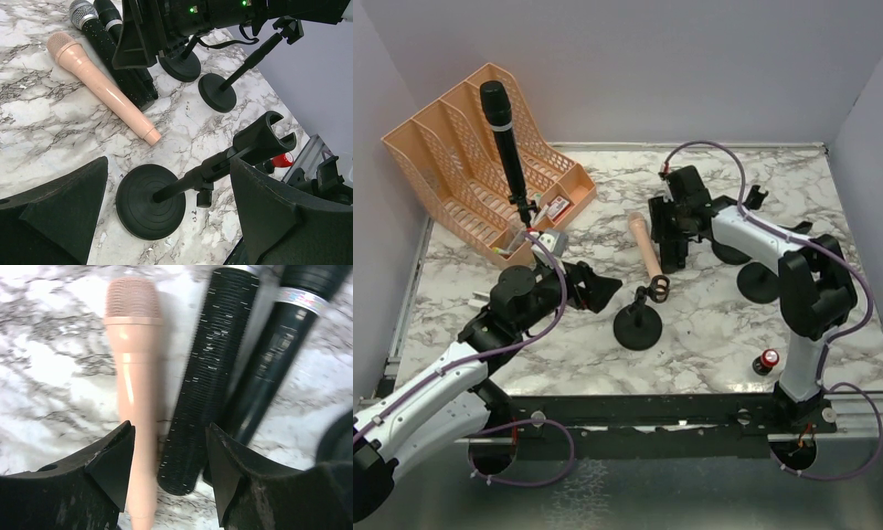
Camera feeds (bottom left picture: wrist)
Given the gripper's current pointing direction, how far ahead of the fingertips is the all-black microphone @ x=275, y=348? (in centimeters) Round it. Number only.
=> 5
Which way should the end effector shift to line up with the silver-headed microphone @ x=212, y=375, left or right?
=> right
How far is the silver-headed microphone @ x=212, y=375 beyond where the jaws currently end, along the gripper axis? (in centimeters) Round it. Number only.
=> 4
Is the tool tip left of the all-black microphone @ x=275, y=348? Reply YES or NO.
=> YES.
